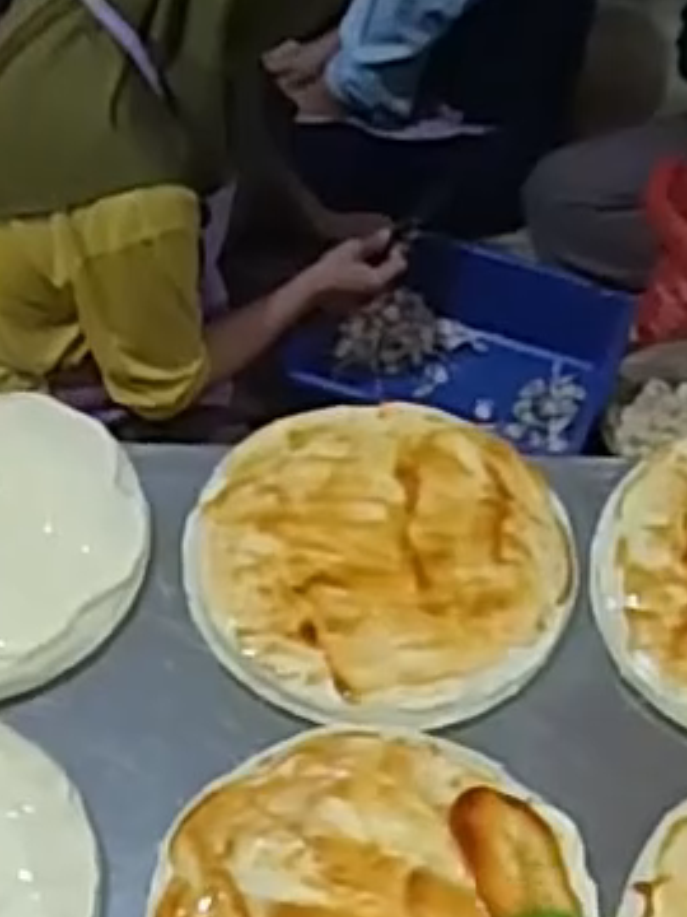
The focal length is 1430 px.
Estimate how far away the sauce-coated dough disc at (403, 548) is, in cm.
74.8
